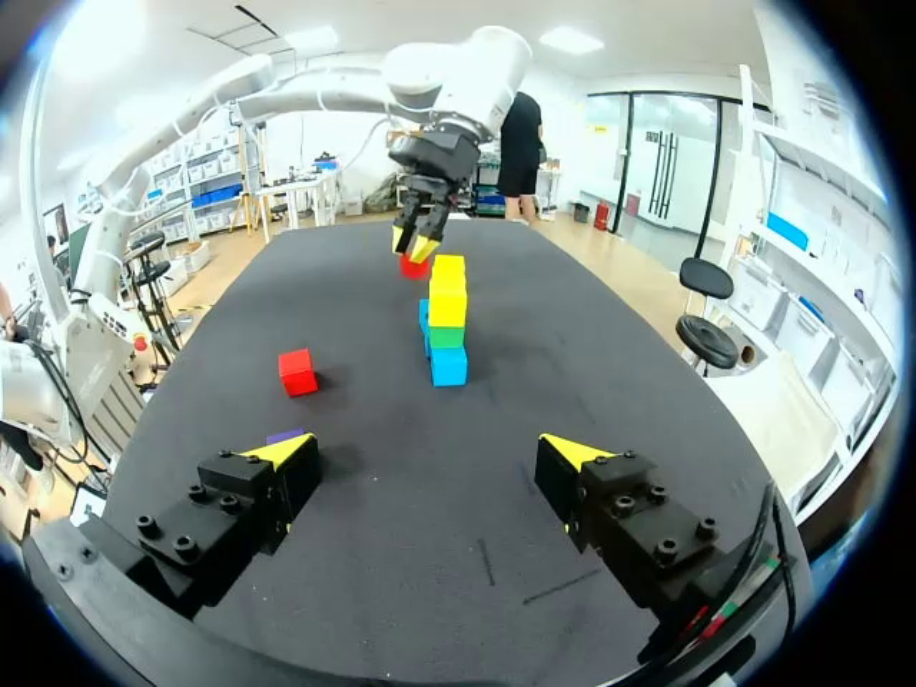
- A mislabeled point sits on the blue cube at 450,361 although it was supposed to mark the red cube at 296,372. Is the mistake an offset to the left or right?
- Right
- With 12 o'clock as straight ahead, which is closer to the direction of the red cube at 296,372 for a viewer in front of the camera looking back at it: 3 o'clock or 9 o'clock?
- 3 o'clock
